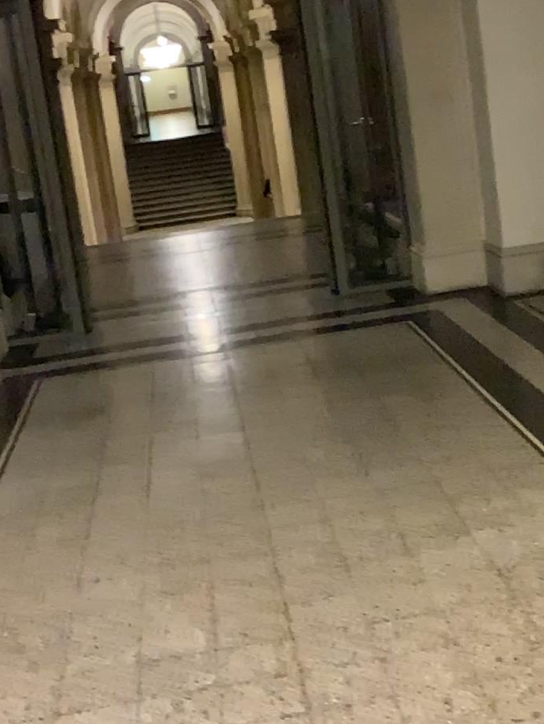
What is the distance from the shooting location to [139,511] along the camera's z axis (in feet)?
14.6

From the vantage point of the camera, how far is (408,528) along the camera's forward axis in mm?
3978

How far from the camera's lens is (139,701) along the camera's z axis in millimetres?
3122

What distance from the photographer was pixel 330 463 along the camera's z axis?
4.69 meters

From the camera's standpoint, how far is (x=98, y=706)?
3.12m
